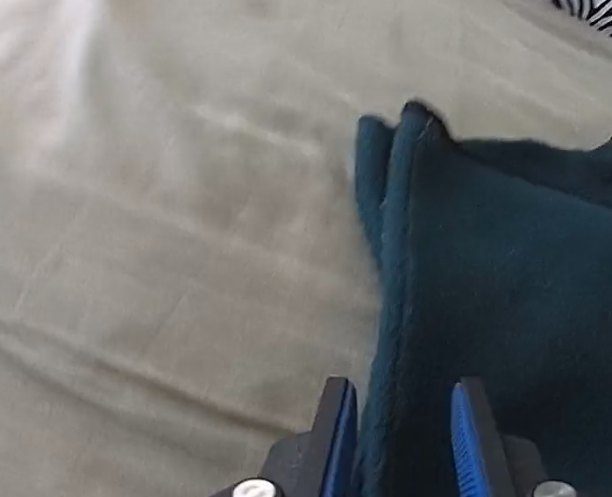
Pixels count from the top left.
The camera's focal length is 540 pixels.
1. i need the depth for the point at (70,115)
Approx. 25.6cm.
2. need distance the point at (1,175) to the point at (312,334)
Approx. 16.1cm.
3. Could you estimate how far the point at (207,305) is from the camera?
Approx. 20.8cm.
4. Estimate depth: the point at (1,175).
Approx. 22.0cm.
